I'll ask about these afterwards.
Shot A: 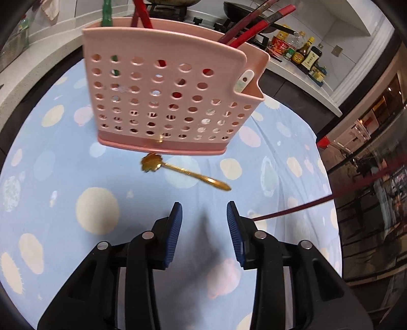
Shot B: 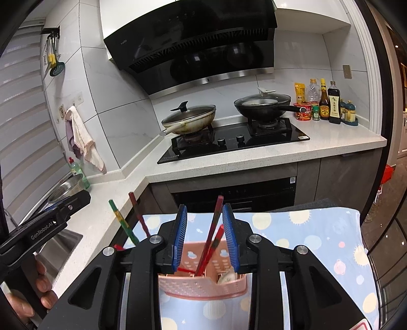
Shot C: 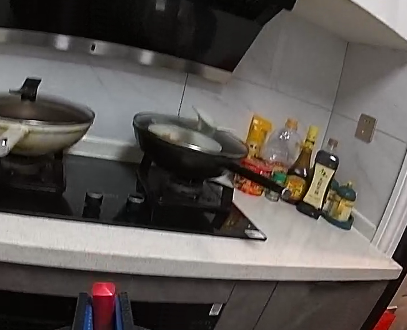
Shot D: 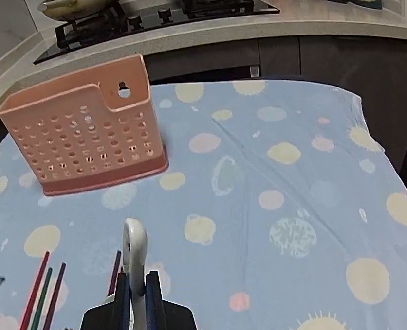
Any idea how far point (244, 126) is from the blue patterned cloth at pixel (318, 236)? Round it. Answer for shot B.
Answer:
79 cm
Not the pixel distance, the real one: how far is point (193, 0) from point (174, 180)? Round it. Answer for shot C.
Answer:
50 cm
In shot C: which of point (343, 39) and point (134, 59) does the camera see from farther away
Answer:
point (343, 39)
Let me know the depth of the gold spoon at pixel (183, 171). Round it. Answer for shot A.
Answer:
19 cm
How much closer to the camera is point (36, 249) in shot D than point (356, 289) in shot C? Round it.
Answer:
63 cm
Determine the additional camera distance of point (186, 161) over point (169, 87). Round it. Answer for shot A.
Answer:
8 cm
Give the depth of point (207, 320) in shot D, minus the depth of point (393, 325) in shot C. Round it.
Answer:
-193 cm
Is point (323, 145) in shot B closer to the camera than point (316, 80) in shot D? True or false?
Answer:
true
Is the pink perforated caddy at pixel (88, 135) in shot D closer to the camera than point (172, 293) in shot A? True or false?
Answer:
false
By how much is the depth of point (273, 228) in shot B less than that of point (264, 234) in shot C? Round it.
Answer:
51 cm
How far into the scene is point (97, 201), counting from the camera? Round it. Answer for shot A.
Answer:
14 cm
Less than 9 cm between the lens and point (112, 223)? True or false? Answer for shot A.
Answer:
false
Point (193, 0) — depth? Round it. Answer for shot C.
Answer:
91 cm
